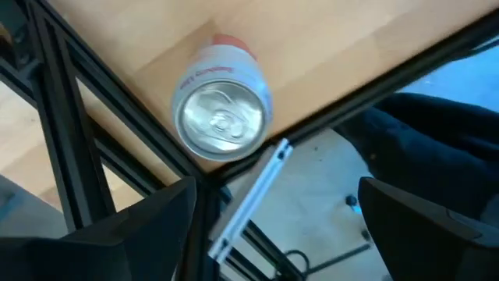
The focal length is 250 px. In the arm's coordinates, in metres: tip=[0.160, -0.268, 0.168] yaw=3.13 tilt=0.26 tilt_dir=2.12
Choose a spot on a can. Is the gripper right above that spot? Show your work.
Can: at (222, 97)
Going straight down, the gripper lands at: (253, 119)
Offset right in the image ≈ -0.019 m
Offset up in the image ≈ 0.016 m
Image right, in the arm's axes = (cos(yaw), sin(yaw)) = (cos(3.13), sin(3.13)) = (-1.000, 0.012)
Image up, in the arm's axes = (-sin(yaw), cos(yaw)) = (-0.012, -1.000)
Move = offset right × image right + offset up × image up = -0.019 × (-1.000, 0.012) + 0.016 × (-0.012, -1.000) = (0.019, -0.016) m
Target = tip + move = (0.160, -0.268) + (0.019, -0.016) = (0.179, -0.284) m
Length of the move = √(0.019² + (-0.016)²) = 0.025 m
Lined up (within 0.02 m)? 0.025 ≥ 0.02, so no
